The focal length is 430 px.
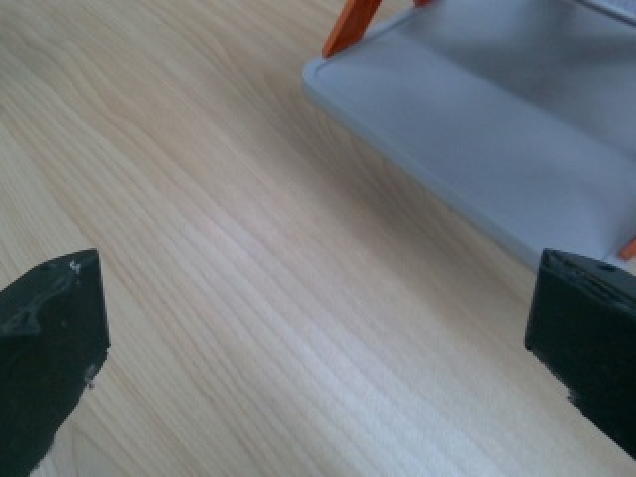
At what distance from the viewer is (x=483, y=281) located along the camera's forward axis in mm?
247

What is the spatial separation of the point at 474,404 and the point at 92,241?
0.226 m

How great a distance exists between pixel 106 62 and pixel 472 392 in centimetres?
35.5

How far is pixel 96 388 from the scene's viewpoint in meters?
0.204

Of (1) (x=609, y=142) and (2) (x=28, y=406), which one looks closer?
(2) (x=28, y=406)

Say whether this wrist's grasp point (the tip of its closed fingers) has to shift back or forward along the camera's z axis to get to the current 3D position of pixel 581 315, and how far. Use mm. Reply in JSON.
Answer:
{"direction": "back", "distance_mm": 33}

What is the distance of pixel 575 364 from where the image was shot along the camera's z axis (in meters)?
0.082

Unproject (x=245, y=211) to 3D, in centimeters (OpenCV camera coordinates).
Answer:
(-4.5, -1.7, 26.5)

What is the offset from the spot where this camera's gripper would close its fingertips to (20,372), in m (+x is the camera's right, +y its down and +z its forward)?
(-0.041, 0.013, -0.055)

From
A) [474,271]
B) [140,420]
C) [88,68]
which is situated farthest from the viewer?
[88,68]

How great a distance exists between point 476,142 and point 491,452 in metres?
0.185

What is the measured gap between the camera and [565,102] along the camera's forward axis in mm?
315

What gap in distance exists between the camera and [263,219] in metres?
0.262

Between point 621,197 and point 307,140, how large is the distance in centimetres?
19.3

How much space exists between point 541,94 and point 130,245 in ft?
0.976

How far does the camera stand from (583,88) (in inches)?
12.72

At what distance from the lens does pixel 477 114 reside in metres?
0.307

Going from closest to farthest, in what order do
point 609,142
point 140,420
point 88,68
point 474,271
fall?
point 140,420 → point 474,271 → point 609,142 → point 88,68

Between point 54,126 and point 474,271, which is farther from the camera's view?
point 54,126

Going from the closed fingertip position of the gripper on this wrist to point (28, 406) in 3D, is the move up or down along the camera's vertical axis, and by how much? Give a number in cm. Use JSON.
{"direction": "down", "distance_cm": 1.8}

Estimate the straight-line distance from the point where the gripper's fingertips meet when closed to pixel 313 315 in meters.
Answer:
0.123

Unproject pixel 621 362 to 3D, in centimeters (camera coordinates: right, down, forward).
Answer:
(4.8, 2.0, 7.3)

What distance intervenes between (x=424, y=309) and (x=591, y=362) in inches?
6.22

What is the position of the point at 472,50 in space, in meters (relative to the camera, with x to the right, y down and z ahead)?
(0.118, -0.146, 0.345)

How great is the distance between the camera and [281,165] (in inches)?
11.24

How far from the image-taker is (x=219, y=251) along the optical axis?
0.249 m

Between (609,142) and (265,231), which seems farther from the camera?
(609,142)
